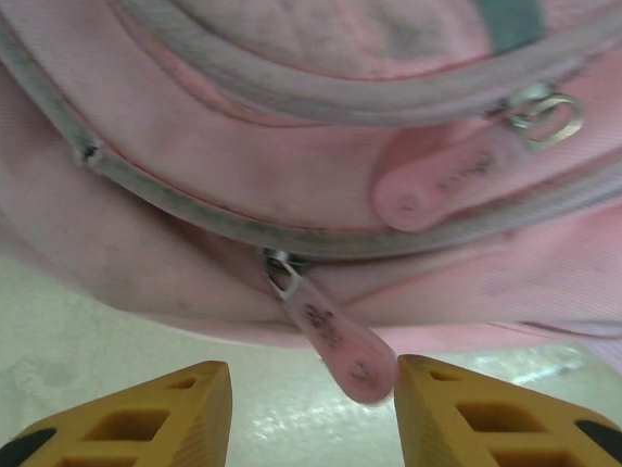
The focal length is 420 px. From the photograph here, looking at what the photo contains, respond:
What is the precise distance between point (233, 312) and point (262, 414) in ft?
0.273

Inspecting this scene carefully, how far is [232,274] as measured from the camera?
0.097 meters

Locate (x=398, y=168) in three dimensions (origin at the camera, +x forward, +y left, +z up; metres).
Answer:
(0.085, -0.018, 0.013)

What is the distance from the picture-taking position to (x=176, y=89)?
0.080 metres

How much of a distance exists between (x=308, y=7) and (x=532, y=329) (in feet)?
0.365

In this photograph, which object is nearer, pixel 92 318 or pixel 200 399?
pixel 200 399

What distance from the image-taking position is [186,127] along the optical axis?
0.269ft

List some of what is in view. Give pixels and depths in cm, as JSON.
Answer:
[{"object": "student bag", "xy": [236, 181], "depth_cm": 8.6}]

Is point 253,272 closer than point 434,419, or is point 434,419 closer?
point 434,419

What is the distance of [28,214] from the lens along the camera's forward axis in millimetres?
85

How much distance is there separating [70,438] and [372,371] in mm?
55

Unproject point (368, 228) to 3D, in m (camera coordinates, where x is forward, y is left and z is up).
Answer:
(0.090, -0.012, 0.001)

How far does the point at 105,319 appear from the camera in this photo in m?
0.159

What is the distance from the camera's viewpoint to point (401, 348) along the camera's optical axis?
12.2 centimetres

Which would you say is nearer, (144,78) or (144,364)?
(144,78)

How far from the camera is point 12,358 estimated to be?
161 millimetres

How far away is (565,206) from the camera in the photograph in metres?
0.090

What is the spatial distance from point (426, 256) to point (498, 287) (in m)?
0.020
